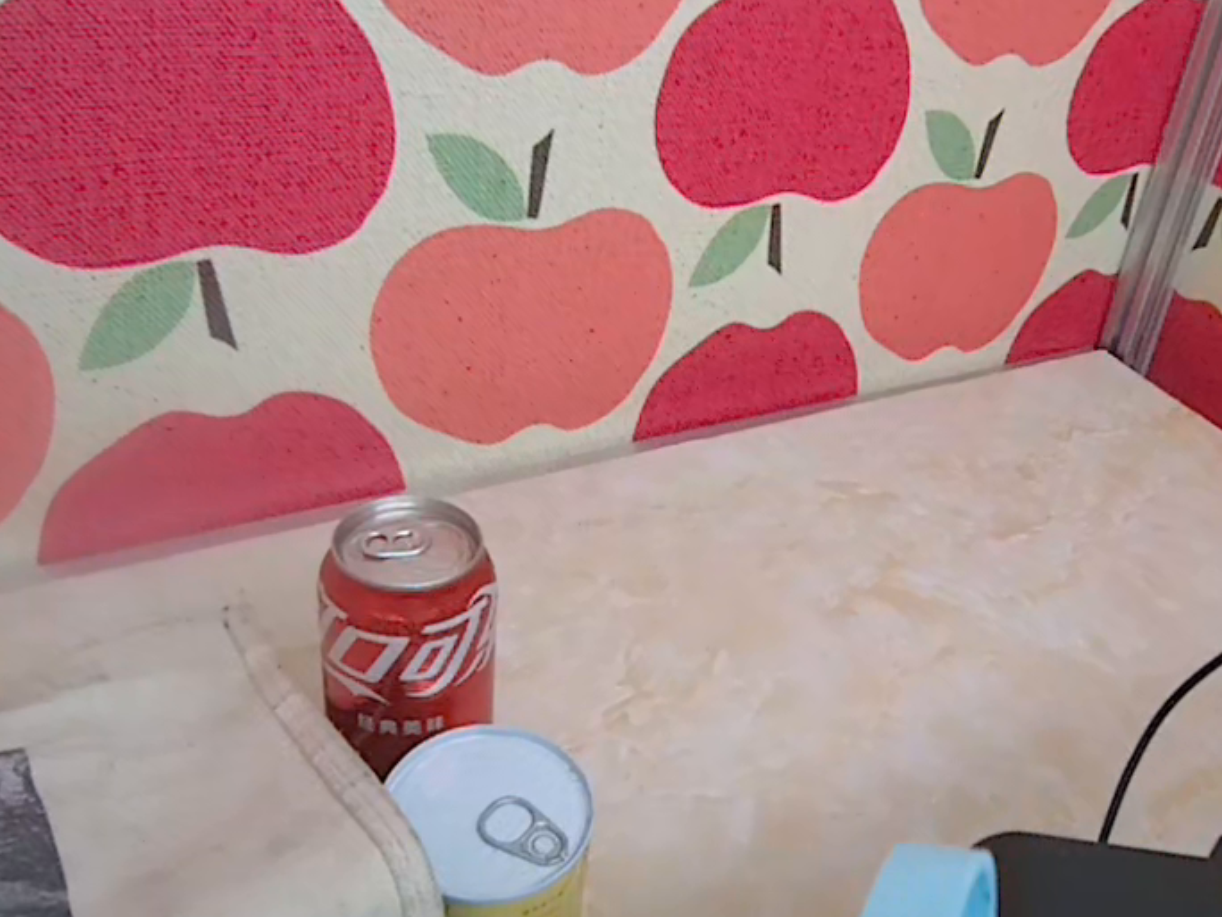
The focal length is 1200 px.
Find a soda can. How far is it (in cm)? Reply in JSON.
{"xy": [406, 583], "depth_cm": 42.7}
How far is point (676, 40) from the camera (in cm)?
66.6
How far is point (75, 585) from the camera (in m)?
0.56
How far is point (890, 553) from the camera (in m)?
0.70
